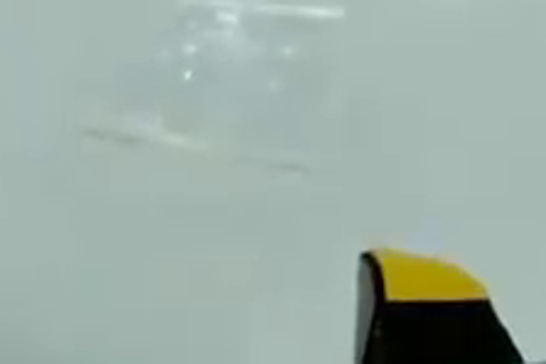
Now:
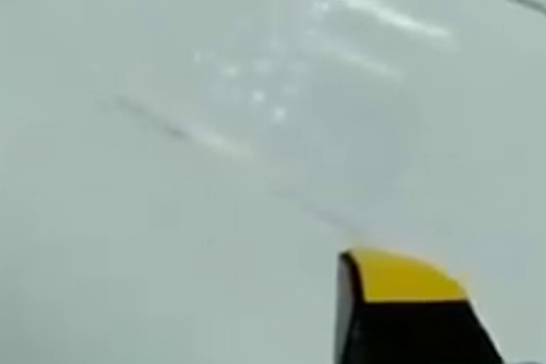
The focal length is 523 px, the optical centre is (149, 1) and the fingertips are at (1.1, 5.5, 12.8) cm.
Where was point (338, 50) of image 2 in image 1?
[263, 48]
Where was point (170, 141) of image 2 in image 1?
[138, 153]
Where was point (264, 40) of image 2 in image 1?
[194, 57]
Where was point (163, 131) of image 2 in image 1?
[130, 147]
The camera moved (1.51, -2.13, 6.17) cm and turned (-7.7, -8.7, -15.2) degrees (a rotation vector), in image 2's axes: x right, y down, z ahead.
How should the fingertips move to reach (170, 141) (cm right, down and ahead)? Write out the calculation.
Match in image 1: (138, 153)
Lens distortion: small
With the camera's turn undone = (138, 153) rotated by (7.7, 8.7, 15.2) degrees = (187, 83)
Parallax in y = 83 - 141 = -58 px
Pixels from centre = 83 - 1 = 82 px
Depth = (focal length * move down - pixels from centre * move ahead) / parallax = (523 * (-2.13) - 82 * 6.17) / (-58) = (-1113.99 - 505.94) / (-58) = -1619.93 / (-58) = 27.9 cm
Right of the camera ≈ 1.1 cm
Down from the camera ≈ 7.7 cm
From the fingertips = (right, down, depth) - fingertips = (1.1, 7.7, 27.9) - (1.1, 5.5, 12.8) = (0.0, 2.2, 15.1) cm
Is that point where the fingertips would close? no
